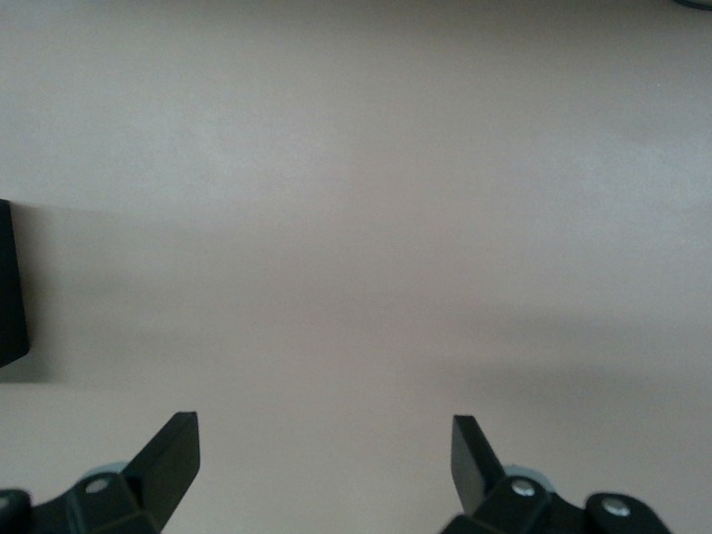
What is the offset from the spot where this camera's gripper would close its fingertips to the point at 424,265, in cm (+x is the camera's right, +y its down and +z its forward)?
(9.6, -6.4, 39.8)

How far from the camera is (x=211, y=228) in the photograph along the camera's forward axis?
57.4cm

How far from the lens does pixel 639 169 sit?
529mm

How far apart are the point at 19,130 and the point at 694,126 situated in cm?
86.7

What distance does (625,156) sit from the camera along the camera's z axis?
0.528m

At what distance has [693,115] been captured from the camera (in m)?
0.517

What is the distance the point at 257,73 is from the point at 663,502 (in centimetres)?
78.5

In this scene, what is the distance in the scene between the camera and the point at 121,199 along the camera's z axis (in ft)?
1.894

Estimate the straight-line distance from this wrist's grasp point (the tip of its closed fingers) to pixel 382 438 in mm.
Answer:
470

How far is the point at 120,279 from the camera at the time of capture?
0.592 meters

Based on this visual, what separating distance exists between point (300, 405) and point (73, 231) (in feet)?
1.293

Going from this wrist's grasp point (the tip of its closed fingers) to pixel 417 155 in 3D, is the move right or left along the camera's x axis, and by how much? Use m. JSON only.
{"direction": "right", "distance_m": 0.085}

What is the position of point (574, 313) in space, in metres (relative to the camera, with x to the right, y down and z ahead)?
(0.281, 0.058, 0.557)

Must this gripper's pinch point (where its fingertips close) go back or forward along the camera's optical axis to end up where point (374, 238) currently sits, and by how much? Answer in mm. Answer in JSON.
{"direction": "forward", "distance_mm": 398}

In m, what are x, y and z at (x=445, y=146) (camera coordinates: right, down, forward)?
(0.109, -0.154, 0.541)

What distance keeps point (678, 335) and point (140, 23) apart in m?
0.800

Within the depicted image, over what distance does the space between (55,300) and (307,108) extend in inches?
17.51

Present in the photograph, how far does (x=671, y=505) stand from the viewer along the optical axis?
1.905 feet

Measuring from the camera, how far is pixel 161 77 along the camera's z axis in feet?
1.814

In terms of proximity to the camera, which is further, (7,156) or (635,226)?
(7,156)

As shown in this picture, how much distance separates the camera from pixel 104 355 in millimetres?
608

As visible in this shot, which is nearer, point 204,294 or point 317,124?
point 317,124

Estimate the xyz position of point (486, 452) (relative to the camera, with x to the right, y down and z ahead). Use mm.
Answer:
(36, 52, 121)

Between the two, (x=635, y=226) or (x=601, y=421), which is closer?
(x=635, y=226)

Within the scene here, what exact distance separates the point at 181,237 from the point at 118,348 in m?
0.188
